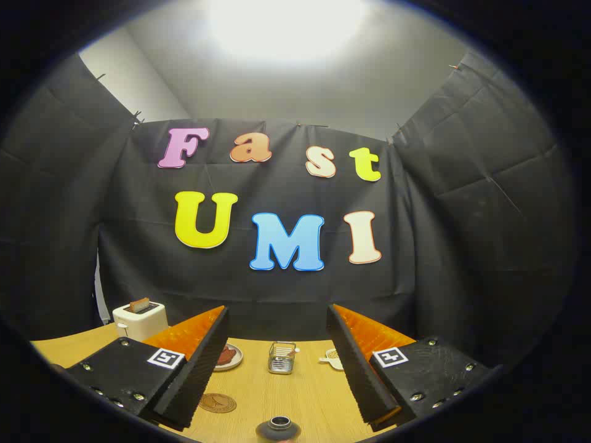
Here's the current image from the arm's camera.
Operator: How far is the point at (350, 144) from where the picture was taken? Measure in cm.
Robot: Roughly 109.8 cm
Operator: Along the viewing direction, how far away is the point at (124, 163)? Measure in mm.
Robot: Roughly 953 mm
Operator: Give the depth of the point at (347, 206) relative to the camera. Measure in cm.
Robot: Roughly 95.9 cm
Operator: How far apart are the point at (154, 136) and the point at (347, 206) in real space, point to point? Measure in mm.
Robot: Roughly 1364 mm
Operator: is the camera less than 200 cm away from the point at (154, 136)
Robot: Yes
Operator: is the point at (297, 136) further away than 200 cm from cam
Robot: No
